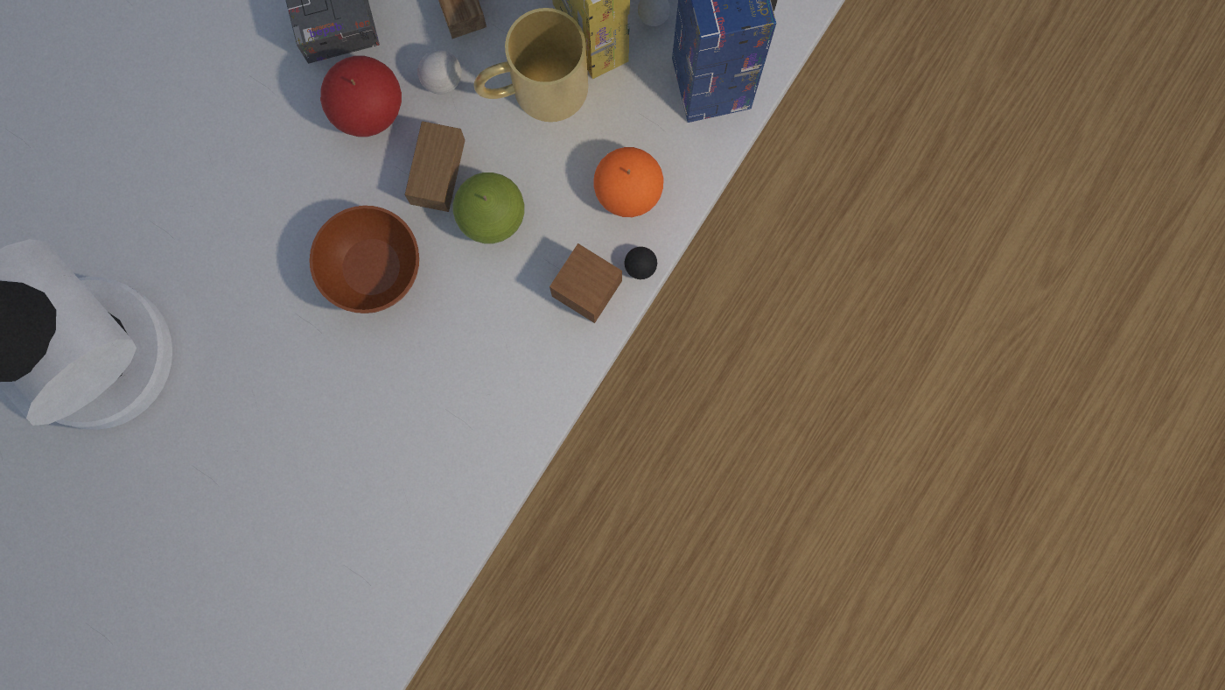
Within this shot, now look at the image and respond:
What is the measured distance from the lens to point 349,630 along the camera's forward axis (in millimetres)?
1296

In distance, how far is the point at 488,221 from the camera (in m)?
1.296

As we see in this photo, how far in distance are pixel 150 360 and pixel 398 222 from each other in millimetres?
267

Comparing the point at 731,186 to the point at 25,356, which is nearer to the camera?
the point at 25,356

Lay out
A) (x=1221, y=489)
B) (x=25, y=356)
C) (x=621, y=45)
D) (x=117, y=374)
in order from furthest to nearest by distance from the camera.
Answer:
(x=1221, y=489) → (x=621, y=45) → (x=117, y=374) → (x=25, y=356)

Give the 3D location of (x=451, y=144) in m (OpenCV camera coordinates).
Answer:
(-0.155, -0.193, 1.329)

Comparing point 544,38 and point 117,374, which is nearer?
point 117,374

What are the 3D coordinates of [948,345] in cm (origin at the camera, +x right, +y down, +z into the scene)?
(49.4, 0.1, 203.1)

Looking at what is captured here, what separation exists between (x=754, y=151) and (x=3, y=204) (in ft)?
3.595

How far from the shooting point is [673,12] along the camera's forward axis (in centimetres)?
138.8

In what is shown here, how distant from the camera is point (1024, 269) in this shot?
2.048 m

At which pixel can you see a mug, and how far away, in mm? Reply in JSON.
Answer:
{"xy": [544, 59], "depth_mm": 1377}

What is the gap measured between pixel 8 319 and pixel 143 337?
221 mm

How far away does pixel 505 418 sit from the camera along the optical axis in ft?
4.350

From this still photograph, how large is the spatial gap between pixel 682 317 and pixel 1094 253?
24.41 inches

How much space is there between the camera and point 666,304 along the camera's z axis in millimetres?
2042

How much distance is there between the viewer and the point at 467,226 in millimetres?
1304

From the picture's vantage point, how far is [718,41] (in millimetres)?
1164

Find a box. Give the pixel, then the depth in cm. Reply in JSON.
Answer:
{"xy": [720, 53], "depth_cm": 119.4}
